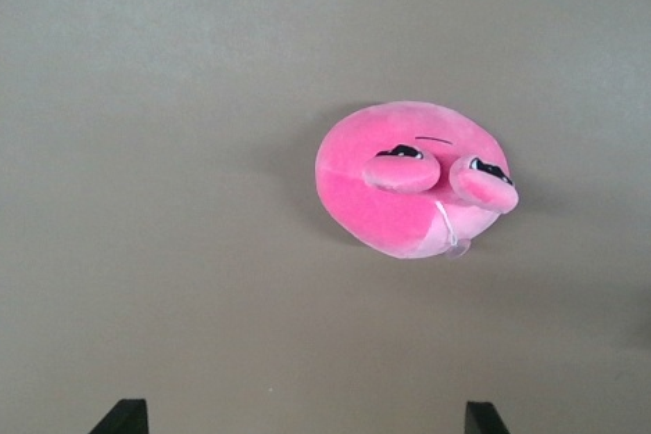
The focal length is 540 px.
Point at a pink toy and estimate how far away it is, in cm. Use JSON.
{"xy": [412, 178], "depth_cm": 41.1}
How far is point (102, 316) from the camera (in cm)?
63.9
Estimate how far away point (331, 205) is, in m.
0.52
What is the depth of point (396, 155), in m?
0.42
